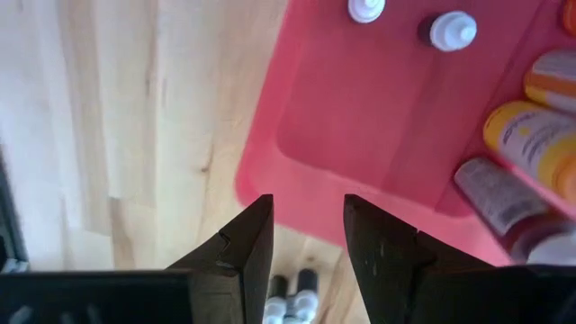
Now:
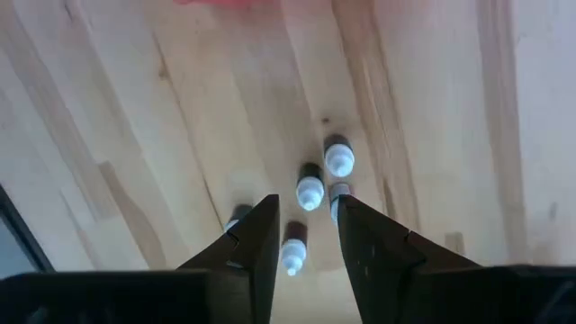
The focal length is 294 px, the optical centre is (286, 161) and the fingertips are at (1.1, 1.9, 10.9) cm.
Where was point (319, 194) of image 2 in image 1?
[280, 318]
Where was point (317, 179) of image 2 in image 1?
[282, 299]
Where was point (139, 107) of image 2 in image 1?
[172, 180]
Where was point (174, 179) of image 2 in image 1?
[172, 237]
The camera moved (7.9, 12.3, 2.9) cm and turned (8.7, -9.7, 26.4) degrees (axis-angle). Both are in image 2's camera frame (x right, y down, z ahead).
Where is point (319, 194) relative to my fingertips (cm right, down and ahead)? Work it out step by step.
Match in image 1: (280, 318)
Lens distortion: small
With the camera's turn undone = (280, 318) rotated by (-8.7, 9.7, -26.4) degrees = (422, 358)
Parallax in y = 358 − 194 = 164 px
Pixels from centre = 358 − 161 = 197 px
Depth = (focal length × move down − pixels from centre × move ahead) / parallax = (294 × 12.3 − 197 × 2.9) / 164 = (3616.2 − 571.3) / 164 = 3044.9 / 164 = 18.6 cm
Right of the camera = (x − centre x) × depth / focal length = (319 − 286) × 18.6 / 294 = 2.1 cm
Down from the camera = (y − centre y) × depth / focal length = (194 − 161) × 18.6 / 294 = 2.1 cm
From the fingertips = (right, down, depth) − fingertips = (2.1, 2.1, 18.6) − (1.1, 1.9, 10.9) = (1.0, 0.2, 7.7) cm
Would closing now pinch that exact spot? no
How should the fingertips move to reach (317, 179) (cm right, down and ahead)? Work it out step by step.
Match in image 1: (282, 299)
Lens distortion: small
With the camera's turn undone = (282, 299) rotated by (-8.7, 9.7, -26.4) degrees = (413, 336)
Parallax in y = 336 − 179 = 157 px
Pixels from centre = 336 − 161 = 175 px
Depth = (focal length × move down − pixels from centre × move ahead) / parallax = (294 × 12.3 − 175 × 2.9) / 157 = (3616.2 − 507.5) / 157 = 3108.7 / 157 = 19.8 cm
Right of the camera = (x − centre x) × depth / focal length = (317 − 286) × 19.8 / 294 = 2.1 cm
Down from the camera = (y − centre y) × depth / focal length = (179 − 161) × 19.8 / 294 = 1.2 cm
From the fingertips = (right, down, depth) − fingertips = (2.1, 1.2, 19.8) − (1.1, 1.9, 10.9) = (1.0, -0.7, 8.9) cm
Would closing now pinch that exact spot? no
